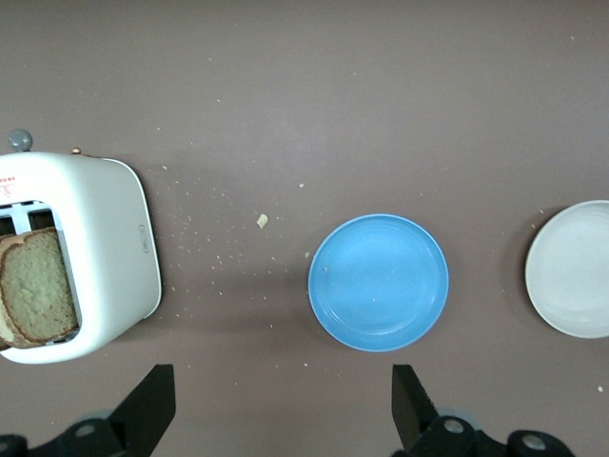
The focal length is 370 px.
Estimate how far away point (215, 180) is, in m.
0.526
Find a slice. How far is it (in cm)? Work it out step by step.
Location: (36, 304)
Opposite edges: (18, 235), (41, 344)
Apparent span = √((41 - 18)² + (344 - 235)²) = 111 px
Real span ≈ 11.3 cm
Depth = focal length × real span / apparent span = 370 × 11.3 / 111 = 37.7 cm
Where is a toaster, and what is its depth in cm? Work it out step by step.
Location: (91, 197)
Opposite edges: (80, 154), (80, 355)
Apparent span = 355 - 154 = 201 px
Real span ≈ 22.2 cm
Depth = focal length × real span / apparent span = 370 × 22.2 / 201 = 40.9 cm
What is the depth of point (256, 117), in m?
0.517
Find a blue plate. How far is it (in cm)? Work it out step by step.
Location: (379, 270)
Opposite edges: (308, 282), (448, 282)
Apparent span = 448 - 308 = 140 px
Real span ≈ 19.8 cm
Depth = focal length × real span / apparent span = 370 × 19.8 / 140 = 52.3 cm
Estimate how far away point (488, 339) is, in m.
0.555
